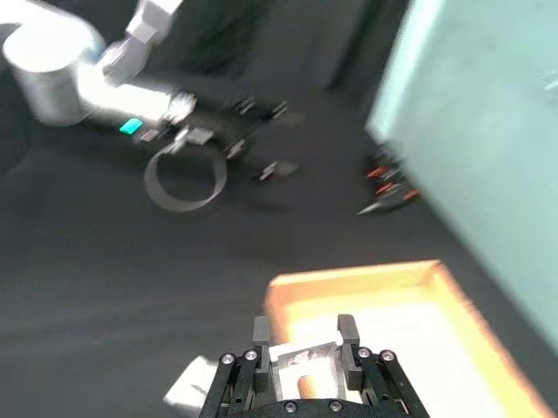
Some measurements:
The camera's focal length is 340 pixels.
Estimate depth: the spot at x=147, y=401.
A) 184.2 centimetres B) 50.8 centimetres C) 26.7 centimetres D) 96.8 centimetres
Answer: C) 26.7 centimetres
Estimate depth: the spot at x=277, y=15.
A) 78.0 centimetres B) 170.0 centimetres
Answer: A) 78.0 centimetres
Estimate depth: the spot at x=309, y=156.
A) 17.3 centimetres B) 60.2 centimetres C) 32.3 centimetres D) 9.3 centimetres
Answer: B) 60.2 centimetres
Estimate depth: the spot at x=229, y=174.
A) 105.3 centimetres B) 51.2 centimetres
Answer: B) 51.2 centimetres
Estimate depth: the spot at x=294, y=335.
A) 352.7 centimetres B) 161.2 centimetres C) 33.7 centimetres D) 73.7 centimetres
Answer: C) 33.7 centimetres
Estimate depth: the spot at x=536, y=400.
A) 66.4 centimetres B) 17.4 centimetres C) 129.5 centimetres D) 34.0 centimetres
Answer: D) 34.0 centimetres
